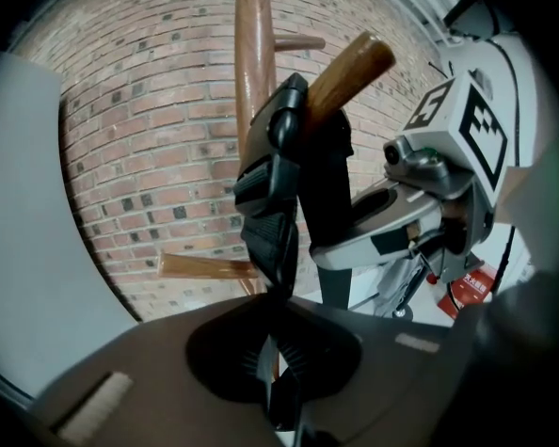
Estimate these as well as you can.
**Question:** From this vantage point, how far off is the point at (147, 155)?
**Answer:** Approximately 29.3cm

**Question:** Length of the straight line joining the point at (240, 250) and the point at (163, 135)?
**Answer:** Approximately 45.9cm

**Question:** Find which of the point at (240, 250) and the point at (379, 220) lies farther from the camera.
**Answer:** The point at (240, 250)

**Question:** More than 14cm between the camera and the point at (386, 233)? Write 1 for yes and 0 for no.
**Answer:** 0

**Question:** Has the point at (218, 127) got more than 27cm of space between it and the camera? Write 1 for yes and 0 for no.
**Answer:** 1

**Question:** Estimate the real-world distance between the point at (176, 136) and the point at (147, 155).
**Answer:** Approximately 10.6cm

